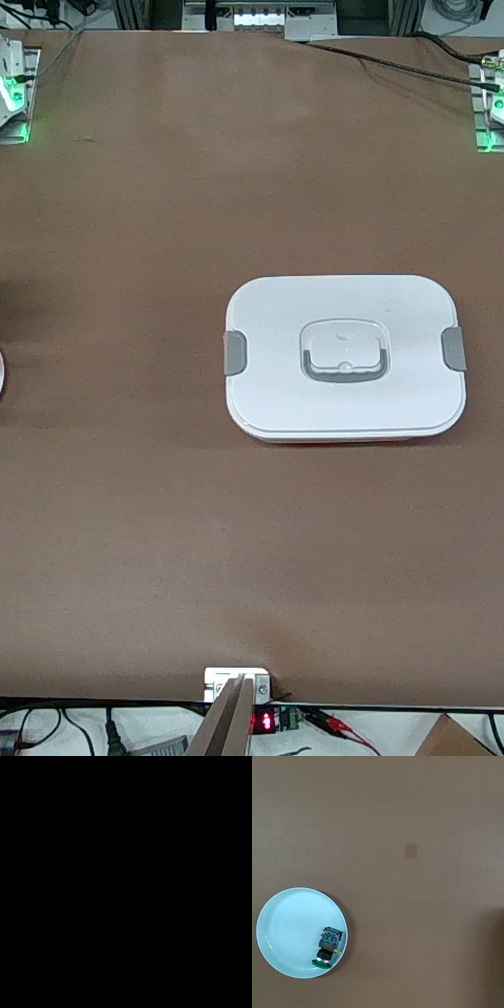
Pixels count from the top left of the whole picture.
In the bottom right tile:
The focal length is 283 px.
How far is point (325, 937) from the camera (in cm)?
54.8
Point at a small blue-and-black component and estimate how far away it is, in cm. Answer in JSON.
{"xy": [327, 943], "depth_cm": 54.8}
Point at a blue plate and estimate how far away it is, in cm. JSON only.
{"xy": [289, 927], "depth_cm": 58.0}
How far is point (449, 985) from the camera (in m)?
0.588
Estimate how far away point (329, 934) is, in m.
0.550
